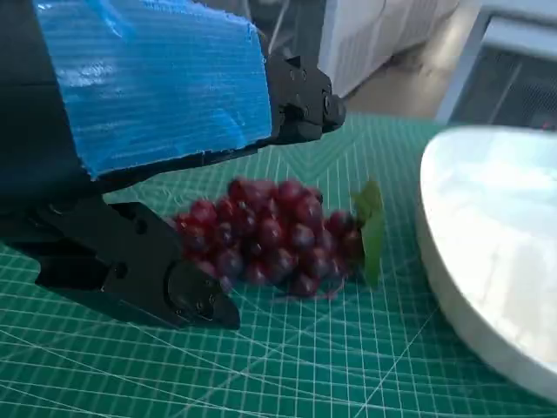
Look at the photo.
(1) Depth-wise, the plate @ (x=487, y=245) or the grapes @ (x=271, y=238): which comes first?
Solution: grapes
